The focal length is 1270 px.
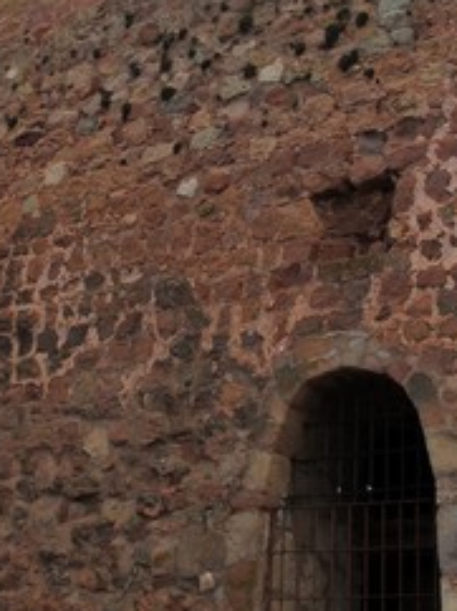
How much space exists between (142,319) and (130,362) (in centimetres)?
31

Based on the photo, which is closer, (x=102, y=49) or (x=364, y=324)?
(x=364, y=324)

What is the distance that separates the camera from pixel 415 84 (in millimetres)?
8119

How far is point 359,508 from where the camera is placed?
8.11 m

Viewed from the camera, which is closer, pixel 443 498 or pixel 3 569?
pixel 443 498

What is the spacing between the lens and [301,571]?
7984 mm

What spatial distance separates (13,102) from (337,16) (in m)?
3.09

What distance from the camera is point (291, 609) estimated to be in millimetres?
7885

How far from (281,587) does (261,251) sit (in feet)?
6.98

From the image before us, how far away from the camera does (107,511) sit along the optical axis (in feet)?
28.1

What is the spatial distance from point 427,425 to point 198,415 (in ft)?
5.48

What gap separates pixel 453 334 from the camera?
7422 millimetres

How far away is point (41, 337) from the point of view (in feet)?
30.8

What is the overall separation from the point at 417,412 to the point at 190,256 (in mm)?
2134

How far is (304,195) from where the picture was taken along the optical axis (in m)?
8.37

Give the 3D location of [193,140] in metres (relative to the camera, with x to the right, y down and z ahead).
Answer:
(-0.25, -1.19, 9.10)

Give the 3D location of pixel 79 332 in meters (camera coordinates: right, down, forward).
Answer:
(-1.07, 0.19, 9.18)

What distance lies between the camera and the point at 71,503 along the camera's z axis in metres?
8.75

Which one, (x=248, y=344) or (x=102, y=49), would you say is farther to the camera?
(x=102, y=49)

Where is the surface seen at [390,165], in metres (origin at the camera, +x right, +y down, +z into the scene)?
(1.03, -0.89, 8.06)

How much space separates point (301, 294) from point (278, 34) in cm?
203
